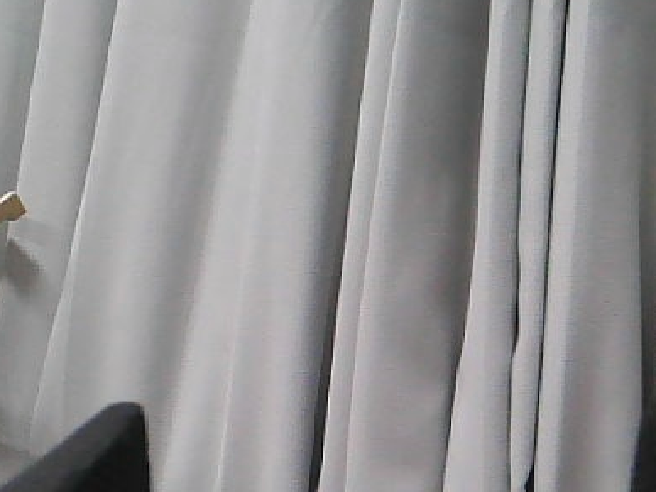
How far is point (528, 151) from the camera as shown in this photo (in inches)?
22.54

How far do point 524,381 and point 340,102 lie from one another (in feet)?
0.958

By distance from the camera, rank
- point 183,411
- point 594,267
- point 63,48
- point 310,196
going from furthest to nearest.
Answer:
point 63,48, point 183,411, point 310,196, point 594,267

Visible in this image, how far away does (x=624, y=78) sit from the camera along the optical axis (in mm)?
544

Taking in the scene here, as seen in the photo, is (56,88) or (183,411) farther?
(56,88)

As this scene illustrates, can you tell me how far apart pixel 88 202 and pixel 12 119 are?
0.211 metres

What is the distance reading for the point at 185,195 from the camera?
2.727 feet

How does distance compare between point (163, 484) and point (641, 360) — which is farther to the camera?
point (163, 484)

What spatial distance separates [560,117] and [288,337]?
295 millimetres

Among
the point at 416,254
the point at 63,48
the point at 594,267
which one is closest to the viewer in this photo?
the point at 594,267

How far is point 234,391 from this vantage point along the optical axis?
2.438 ft

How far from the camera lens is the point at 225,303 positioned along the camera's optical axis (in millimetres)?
800

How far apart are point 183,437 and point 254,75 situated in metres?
0.351

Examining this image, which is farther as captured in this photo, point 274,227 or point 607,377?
point 274,227

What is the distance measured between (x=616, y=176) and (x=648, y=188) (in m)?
0.031

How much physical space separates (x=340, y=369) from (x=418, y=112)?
216 mm

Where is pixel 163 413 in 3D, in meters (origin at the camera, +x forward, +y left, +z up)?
(0.831, 0.159, -0.163)

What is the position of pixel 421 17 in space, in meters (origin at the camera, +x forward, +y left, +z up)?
(0.634, -0.073, 0.177)

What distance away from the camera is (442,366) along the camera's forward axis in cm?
64.6

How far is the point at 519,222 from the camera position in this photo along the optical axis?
0.576m

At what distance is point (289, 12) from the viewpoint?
2.368ft

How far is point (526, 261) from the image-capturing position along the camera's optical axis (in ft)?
1.862

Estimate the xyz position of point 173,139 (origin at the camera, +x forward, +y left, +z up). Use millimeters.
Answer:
(826, 150, 104)
